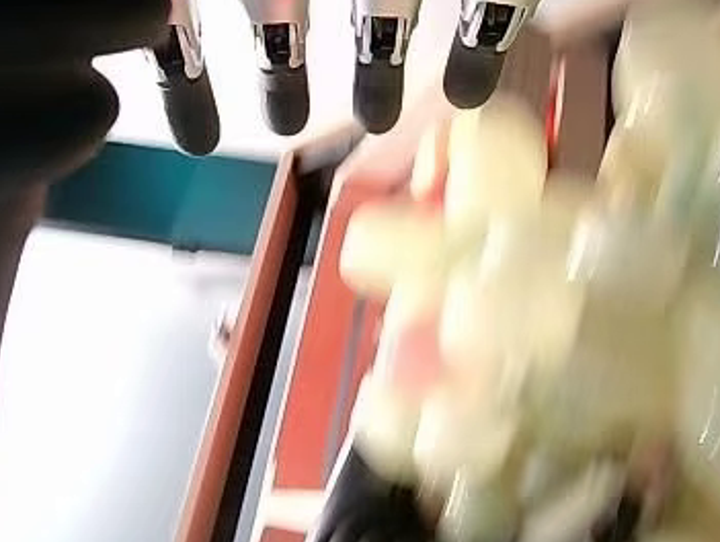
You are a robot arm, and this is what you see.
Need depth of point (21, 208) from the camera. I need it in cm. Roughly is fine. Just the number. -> 6
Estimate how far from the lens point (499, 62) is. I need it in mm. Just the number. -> 162
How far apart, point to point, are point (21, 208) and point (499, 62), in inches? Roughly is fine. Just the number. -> 5
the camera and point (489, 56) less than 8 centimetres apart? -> no
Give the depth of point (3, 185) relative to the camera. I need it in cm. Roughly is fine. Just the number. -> 5
